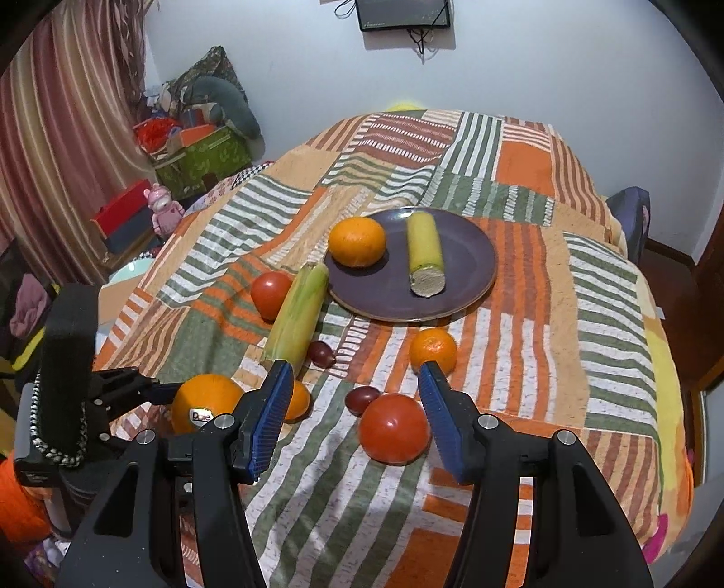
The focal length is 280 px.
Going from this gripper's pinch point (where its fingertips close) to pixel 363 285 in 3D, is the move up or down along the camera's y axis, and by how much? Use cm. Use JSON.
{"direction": "up", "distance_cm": 5.2}

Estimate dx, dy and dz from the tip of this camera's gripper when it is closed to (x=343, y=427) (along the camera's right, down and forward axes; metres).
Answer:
(-0.008, 0.056, 0.060)

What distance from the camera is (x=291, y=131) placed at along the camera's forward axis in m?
1.369

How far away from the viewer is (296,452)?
0.564ft

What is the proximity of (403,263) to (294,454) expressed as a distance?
22.0 cm

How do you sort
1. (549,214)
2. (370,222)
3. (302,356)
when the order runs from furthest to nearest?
(549,214) > (370,222) > (302,356)

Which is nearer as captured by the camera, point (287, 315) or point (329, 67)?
point (287, 315)

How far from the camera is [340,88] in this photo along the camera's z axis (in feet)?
3.615

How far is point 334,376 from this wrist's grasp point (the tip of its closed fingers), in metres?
0.097

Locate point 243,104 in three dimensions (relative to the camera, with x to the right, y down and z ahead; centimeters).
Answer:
(-62.1, -110.3, 120.4)

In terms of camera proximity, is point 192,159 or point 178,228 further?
point 192,159

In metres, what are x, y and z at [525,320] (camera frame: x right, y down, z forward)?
(0.164, 0.019, 0.230)

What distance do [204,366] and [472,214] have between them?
409 mm

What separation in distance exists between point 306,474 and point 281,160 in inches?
20.62

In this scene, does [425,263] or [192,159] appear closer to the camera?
[425,263]

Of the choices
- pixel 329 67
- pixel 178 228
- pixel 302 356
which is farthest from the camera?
pixel 329 67

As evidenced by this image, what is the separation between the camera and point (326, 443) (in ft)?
0.579

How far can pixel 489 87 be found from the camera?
2.834 ft

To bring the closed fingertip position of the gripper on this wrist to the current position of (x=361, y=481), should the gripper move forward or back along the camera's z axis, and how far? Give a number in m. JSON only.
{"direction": "forward", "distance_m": 0.020}

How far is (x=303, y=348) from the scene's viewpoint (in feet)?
0.717

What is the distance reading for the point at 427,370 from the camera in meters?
0.105

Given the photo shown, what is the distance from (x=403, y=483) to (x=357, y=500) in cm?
3.0

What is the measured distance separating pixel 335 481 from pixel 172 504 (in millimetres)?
125

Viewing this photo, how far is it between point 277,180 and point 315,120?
43.56 inches

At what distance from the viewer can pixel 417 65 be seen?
906 mm

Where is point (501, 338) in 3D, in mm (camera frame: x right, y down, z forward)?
(130, 33, 220)

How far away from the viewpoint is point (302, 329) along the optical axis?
22.1 cm
